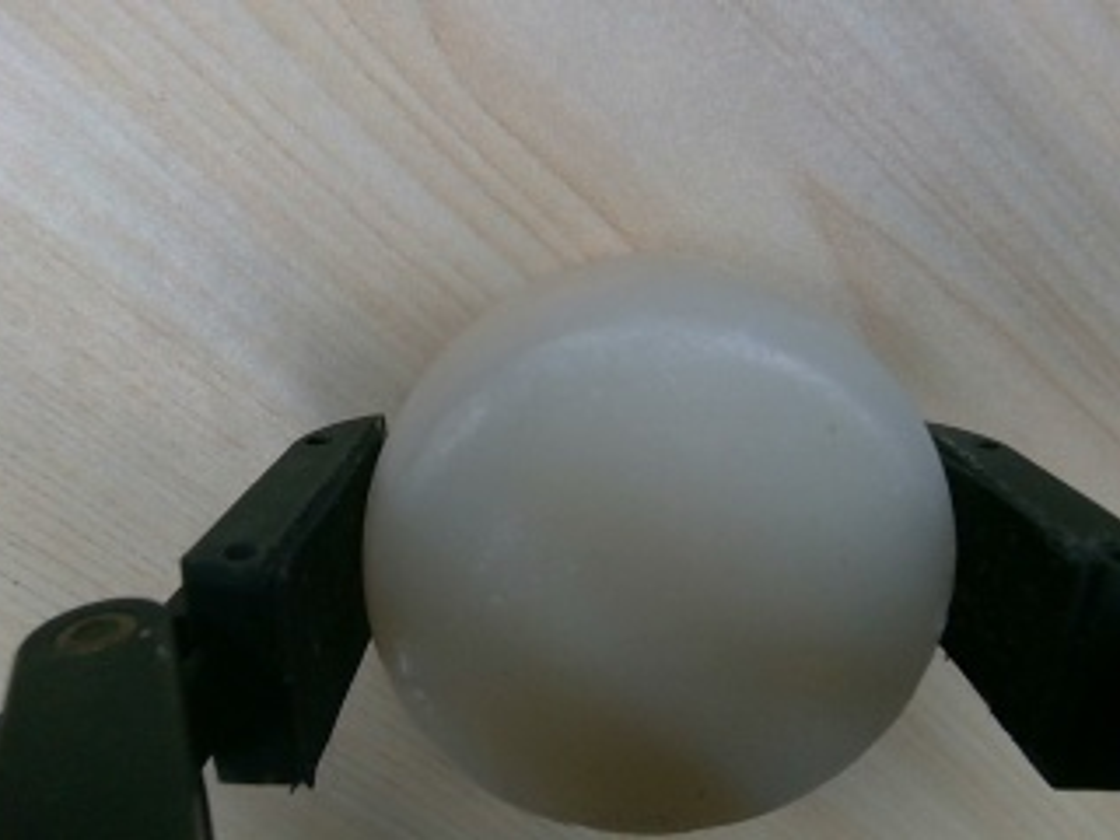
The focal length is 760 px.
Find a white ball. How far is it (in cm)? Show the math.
Location: (663, 516)
Edge pixels: (450, 755), (858, 346)
Span in pixels = sqrt((858 - 450)^2 + (755 - 346)^2) = 578 px
Real span ≈ 6.2 cm
Depth = focal length * real span / span in pixels = 760 * 6.2 / 578 = 8.2 cm
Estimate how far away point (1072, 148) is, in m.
0.104
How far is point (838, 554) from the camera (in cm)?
7.6
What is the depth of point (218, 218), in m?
0.099
